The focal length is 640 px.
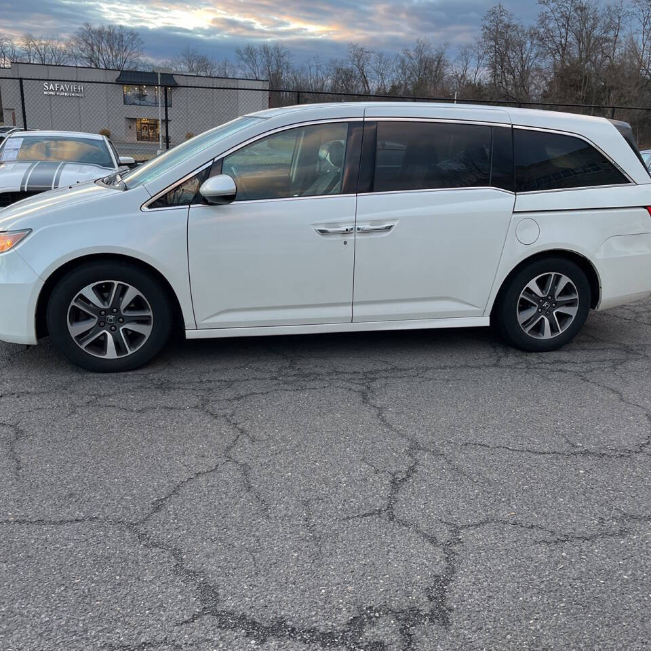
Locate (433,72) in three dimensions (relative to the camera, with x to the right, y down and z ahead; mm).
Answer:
(10978, -25638, 64938)

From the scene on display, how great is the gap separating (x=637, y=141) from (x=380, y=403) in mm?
32440

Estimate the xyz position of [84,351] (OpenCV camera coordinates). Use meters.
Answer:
(-1.68, 0.18, 4.46)

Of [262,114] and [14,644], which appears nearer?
[14,644]

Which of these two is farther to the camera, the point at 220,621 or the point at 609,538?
the point at 609,538

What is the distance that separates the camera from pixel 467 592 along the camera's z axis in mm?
2441

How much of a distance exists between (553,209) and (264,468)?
3086 millimetres

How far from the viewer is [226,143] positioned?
453 cm

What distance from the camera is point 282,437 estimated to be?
145 inches

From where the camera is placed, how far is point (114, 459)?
339 cm

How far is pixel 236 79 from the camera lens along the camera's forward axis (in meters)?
58.1

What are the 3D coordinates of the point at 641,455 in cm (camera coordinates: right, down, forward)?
(178, 73, 360)

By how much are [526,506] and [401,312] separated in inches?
81.2

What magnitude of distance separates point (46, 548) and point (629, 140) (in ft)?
16.5

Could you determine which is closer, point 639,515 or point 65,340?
point 639,515

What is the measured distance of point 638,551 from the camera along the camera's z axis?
107 inches

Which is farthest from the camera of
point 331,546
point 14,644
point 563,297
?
point 563,297

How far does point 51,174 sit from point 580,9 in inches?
2298

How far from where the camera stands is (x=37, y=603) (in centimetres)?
232

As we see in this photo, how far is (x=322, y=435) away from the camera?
3730 millimetres

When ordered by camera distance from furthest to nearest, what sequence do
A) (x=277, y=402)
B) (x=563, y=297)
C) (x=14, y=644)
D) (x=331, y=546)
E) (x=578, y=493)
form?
(x=563, y=297) → (x=277, y=402) → (x=578, y=493) → (x=331, y=546) → (x=14, y=644)

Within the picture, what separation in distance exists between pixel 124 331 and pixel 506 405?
267 centimetres

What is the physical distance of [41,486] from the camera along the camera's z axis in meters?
3.11
